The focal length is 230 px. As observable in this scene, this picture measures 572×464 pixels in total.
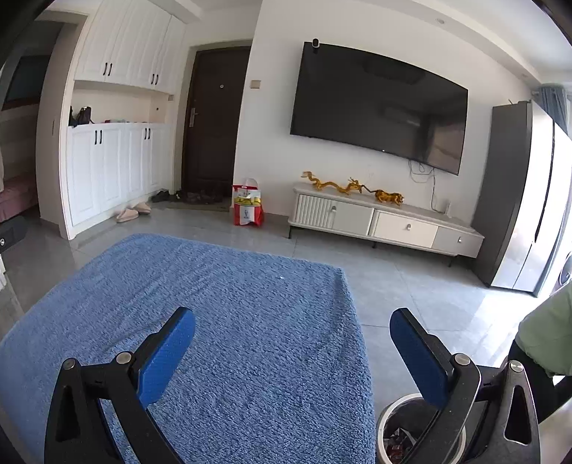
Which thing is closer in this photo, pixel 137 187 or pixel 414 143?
pixel 414 143

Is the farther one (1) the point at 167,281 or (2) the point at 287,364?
(1) the point at 167,281

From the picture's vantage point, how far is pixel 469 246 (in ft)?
5.21

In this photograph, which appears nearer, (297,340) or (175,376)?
(175,376)

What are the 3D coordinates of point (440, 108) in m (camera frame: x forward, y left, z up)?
(1.455, -1.338, 1.116)

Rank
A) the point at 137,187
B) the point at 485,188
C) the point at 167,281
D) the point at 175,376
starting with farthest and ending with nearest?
1. the point at 137,187
2. the point at 485,188
3. the point at 167,281
4. the point at 175,376

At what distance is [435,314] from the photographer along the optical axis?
1.07m

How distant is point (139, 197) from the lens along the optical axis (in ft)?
7.35

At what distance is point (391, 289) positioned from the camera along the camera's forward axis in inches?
50.88

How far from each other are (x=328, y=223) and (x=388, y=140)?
2.890ft

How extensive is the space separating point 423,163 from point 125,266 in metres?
2.14

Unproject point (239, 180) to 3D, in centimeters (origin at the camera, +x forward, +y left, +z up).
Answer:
(207.8, 43.3, 47.9)

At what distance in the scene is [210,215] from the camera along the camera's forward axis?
2156 mm

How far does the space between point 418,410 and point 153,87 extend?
3.20 meters

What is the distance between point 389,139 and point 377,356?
5.348ft

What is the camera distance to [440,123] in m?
1.50

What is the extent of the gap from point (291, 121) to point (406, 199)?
1227 millimetres

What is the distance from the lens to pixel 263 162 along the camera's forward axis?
6.438ft

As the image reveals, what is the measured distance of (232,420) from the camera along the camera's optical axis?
0.593 feet

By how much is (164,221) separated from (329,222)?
1460 mm

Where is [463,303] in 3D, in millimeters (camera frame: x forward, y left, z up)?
(1180, -1231, -482)

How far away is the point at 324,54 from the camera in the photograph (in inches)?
58.00

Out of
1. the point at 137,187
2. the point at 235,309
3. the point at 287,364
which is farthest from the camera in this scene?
the point at 137,187
